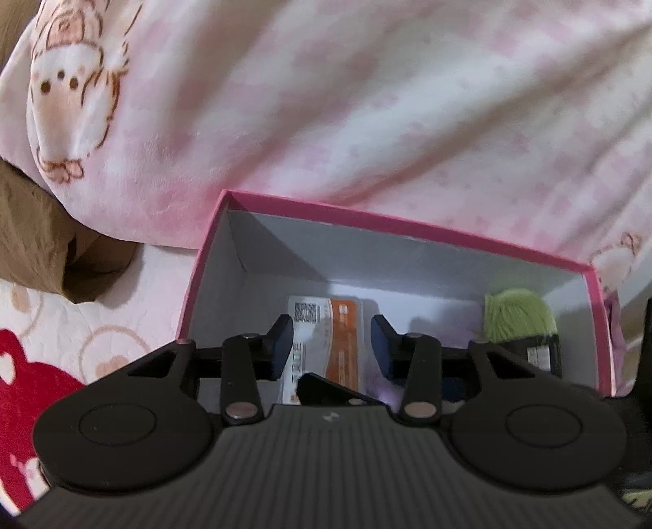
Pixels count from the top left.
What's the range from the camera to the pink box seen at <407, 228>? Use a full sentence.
Looking through the camera, the pink box seen at <407, 228> is about 16.8 centimeters away.
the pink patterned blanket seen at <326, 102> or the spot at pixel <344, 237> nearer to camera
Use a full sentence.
In the depth comparison of the pink patterned blanket seen at <326, 102> and the spot at pixel <344, 237>, the closer one is the pink patterned blanket seen at <326, 102>.
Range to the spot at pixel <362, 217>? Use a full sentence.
From the look of it, the spot at pixel <362, 217> is 16.4 centimeters from the camera.
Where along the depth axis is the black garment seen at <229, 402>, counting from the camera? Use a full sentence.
I don't see the black garment anywhere in the frame.
